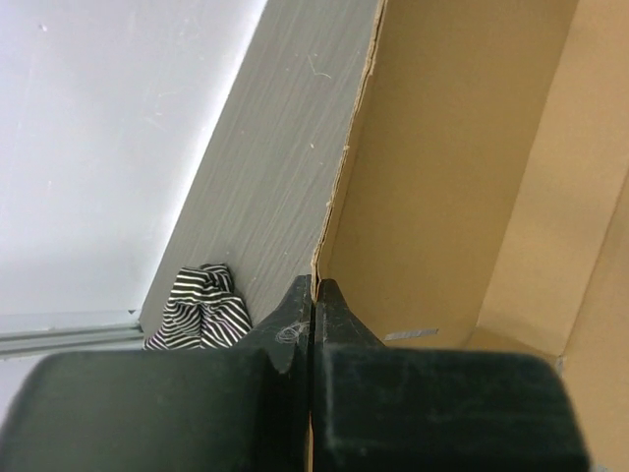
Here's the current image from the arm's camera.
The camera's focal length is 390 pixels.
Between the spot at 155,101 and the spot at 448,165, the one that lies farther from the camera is the spot at 155,101.
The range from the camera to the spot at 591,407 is 24.7 cm.
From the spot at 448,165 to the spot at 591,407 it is 18.4 cm.
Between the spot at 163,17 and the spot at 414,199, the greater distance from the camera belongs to the spot at 163,17.
